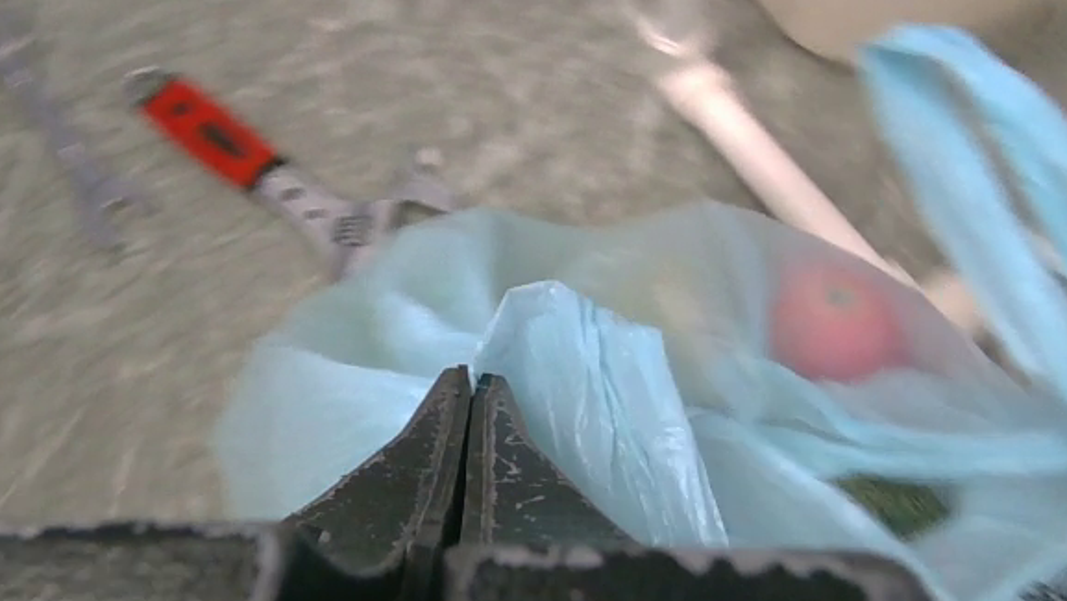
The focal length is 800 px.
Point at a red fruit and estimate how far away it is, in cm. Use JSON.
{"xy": [838, 339], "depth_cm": 31.7}
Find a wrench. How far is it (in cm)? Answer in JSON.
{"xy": [102, 191], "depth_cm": 47.7}
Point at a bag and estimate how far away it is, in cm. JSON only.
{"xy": [931, 465], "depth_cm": 20.4}
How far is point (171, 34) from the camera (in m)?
0.522
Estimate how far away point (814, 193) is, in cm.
39.7
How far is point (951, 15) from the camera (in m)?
0.407
